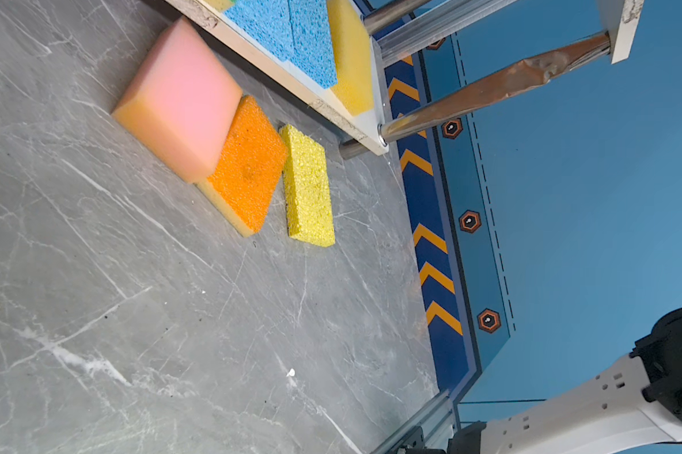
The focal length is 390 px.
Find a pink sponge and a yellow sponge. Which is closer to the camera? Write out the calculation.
Pink sponge: pixel (177, 107), depth ≈ 28.1 cm
Yellow sponge: pixel (303, 170), depth ≈ 44.6 cm
Depths: 28.1 < 44.6
Closer to the camera: pink sponge
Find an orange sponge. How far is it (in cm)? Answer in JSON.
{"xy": [238, 189], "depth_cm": 33.9}
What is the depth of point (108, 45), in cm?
27.8
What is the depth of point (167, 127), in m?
0.274
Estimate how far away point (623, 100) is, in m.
0.684
